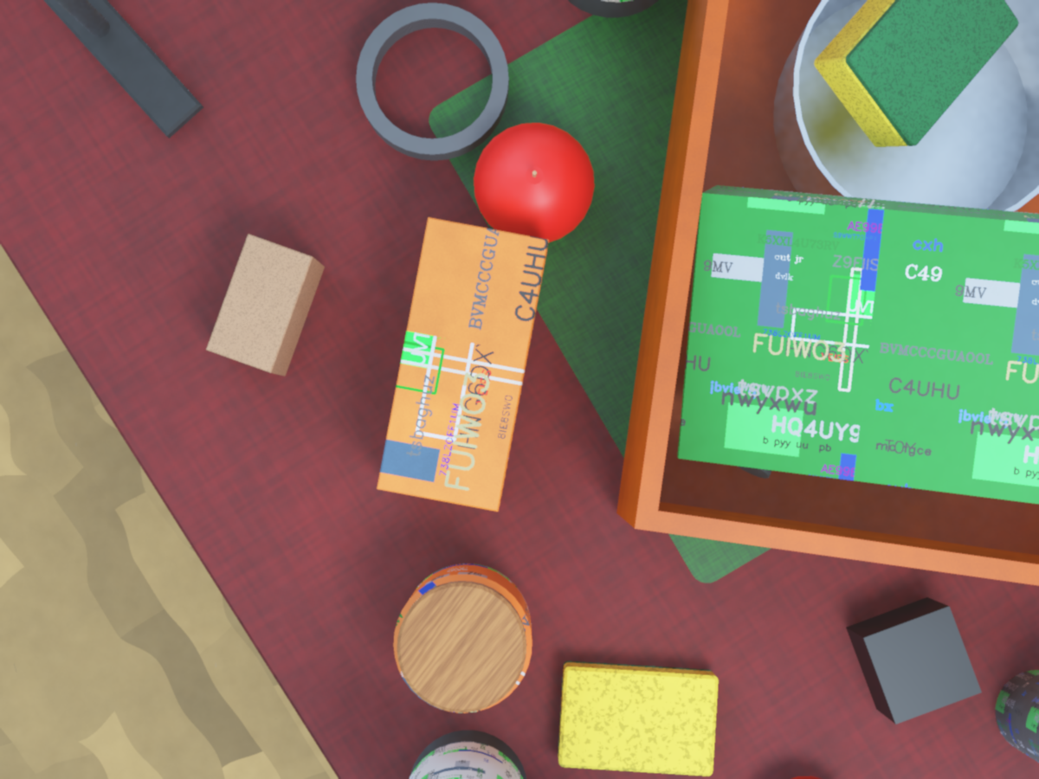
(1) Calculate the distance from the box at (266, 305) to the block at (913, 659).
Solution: 44.6 cm.
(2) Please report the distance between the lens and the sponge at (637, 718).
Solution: 104.0 cm.
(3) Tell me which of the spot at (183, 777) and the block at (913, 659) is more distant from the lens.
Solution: The spot at (183, 777).
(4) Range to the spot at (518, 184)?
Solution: 100.8 cm.
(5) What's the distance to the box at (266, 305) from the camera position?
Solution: 101.3 cm.
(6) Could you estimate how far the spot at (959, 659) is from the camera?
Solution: 101.5 cm.
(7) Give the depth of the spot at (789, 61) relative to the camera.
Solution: 102.8 cm.
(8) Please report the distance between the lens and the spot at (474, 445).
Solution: 98.1 cm.
